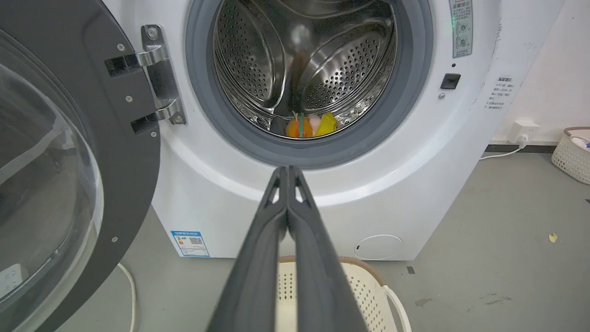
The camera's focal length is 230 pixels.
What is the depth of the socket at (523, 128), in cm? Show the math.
True size ≈ 10.9 cm
Edges: (515, 143), (529, 120)
Size in pixels = sqrt((529 - 515)^2 + (143 - 120)^2) = 27 px
Distance = focal length * true size / size in pixels = 230 * 10.9 / 27 = 92.9 cm
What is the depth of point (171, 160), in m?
0.389
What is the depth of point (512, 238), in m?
0.654
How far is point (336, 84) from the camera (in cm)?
71.5
